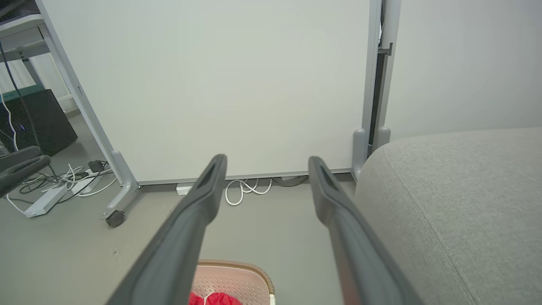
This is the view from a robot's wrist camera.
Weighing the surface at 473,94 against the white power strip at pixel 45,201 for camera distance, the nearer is the surface at 473,94.
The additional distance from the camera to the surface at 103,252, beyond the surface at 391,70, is 0.098 m.
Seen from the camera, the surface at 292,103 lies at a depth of 0.681 m.
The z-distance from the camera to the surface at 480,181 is 0.263 m.
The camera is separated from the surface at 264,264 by 0.594 m.
